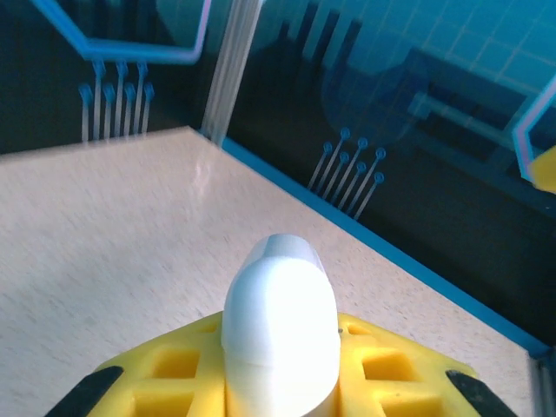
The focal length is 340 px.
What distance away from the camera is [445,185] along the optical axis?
1.775ft

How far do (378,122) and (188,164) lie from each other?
33.3 cm

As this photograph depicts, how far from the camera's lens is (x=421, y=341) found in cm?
42.9

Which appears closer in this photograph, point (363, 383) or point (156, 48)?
point (363, 383)

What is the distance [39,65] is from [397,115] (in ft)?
1.680

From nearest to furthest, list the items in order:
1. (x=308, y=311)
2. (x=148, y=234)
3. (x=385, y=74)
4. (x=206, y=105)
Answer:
(x=308, y=311), (x=148, y=234), (x=385, y=74), (x=206, y=105)

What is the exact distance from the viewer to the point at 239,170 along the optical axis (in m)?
0.635

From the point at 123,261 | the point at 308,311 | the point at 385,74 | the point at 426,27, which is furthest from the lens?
the point at 385,74

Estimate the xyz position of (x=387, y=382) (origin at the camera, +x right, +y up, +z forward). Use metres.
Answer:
(0.019, -0.030, 0.058)

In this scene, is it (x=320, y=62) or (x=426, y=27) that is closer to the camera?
(x=426, y=27)

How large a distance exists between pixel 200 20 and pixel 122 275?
45.2cm

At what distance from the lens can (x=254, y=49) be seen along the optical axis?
25.69 inches

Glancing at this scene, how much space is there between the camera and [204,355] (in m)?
0.066

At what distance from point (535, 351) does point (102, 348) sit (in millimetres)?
596

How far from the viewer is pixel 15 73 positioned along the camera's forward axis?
15.99 inches

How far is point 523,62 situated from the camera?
44.3 centimetres

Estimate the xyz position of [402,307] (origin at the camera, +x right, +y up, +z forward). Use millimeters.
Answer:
(174, -139, 471)

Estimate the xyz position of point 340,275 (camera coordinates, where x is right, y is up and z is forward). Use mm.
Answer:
(90, -97, 483)

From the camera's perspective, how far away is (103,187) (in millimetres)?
466

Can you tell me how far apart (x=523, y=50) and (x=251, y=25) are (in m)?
0.437

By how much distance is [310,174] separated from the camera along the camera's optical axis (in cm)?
66.9

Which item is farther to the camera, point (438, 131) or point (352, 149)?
point (352, 149)

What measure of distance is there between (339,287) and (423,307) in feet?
0.436
